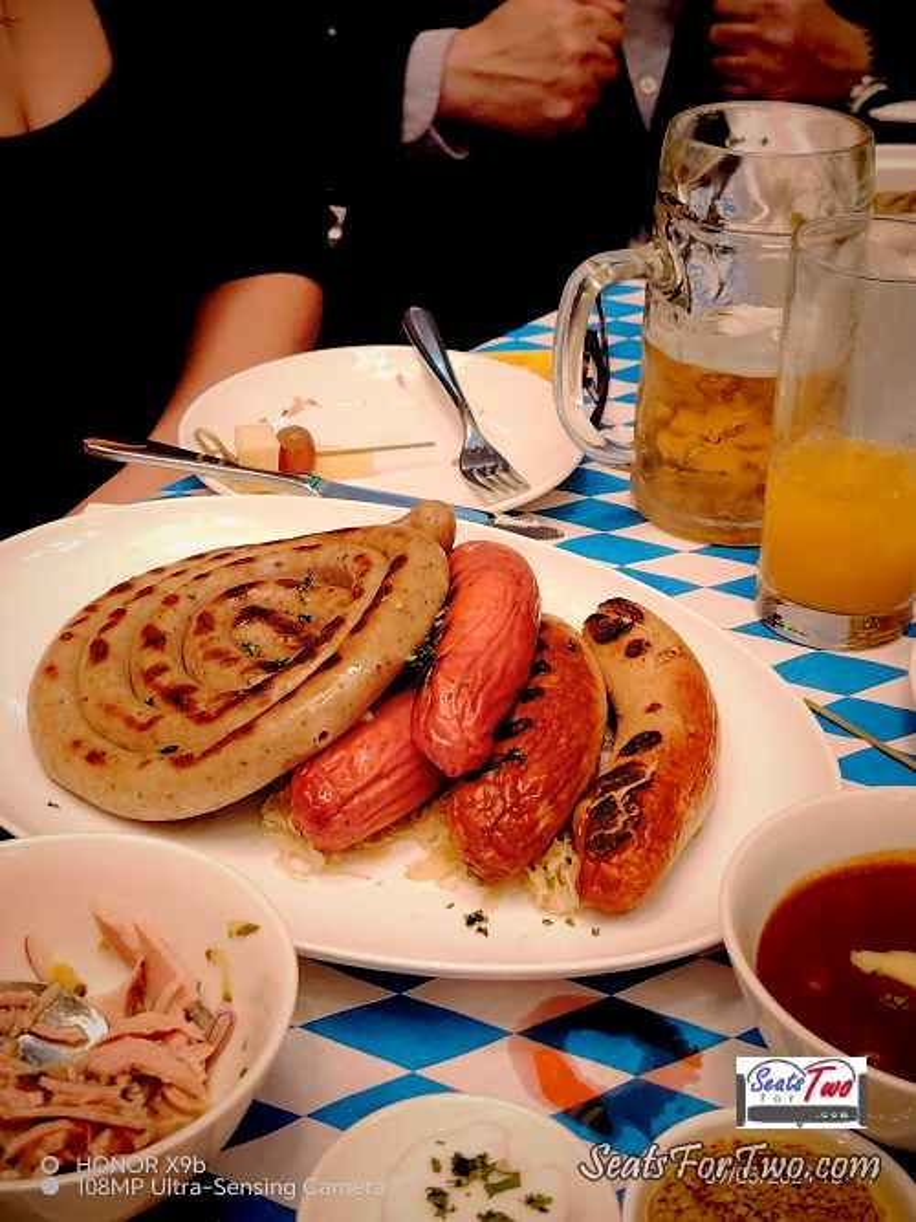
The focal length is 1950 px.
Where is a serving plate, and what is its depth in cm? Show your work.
Position in the image: (394, 418)
Opposite edges: (200, 396), (577, 451)
Apparent size = √((577 - 200)² + (451 - 396)²) = 381 px
Real size ≈ 19.5 cm
Distance = focal length × real size / apparent size = 1950 × 19.5 / 381 = 99.8 cm
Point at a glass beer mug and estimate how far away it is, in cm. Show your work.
Position in the image: (711, 305)
Opposite edges: (649, 517), (774, 103)
Apparent size = √((774 - 649)² + (517 - 103)²) = 432 px
Real size ≈ 18.9 cm
Distance = focal length × real size / apparent size = 1950 × 18.9 / 432 = 85.3 cm
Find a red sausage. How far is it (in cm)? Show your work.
Position in the image: (477, 656)
Opposite edges: (447, 775), (504, 546)
Apparent size = √((504 - 447)² + (775 - 546)²) = 236 px
Real size ≈ 8.4 cm
Distance = focal length × real size / apparent size = 1950 × 8.4 / 236 = 69.4 cm
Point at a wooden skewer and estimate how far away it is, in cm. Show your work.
Position in the image: (224, 451)
Opposite edges: (196, 442), (435, 444)
Apparent size = √((435 - 196)² + (444 - 442)²) = 239 px
Real size ≈ 11.7 cm
Distance = focal length × real size / apparent size = 1950 × 11.7 / 239 = 95.5 cm
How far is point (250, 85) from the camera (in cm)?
128.0
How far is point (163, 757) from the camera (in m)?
0.683
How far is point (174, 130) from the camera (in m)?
1.233
